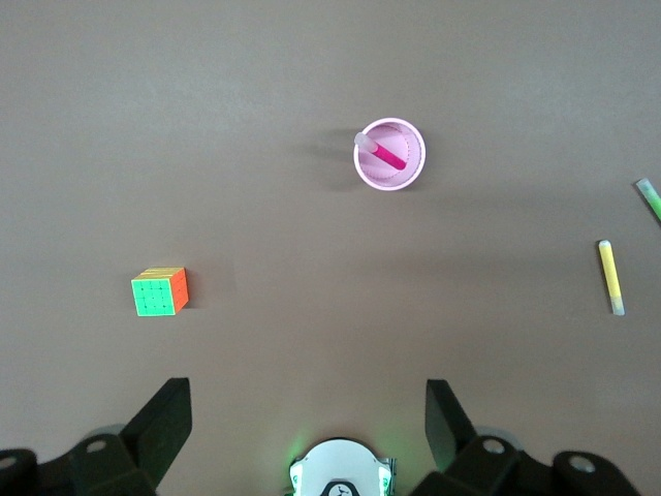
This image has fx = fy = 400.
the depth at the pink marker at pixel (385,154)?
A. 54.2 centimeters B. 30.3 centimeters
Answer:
A
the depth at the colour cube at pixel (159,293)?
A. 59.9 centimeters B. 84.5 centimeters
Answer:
A
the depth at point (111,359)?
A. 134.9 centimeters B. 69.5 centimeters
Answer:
B
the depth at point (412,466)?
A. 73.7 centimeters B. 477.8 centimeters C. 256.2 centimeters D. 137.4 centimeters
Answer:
A
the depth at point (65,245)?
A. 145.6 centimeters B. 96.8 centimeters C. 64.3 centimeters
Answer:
C
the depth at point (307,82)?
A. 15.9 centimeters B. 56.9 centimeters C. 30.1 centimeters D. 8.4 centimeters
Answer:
B
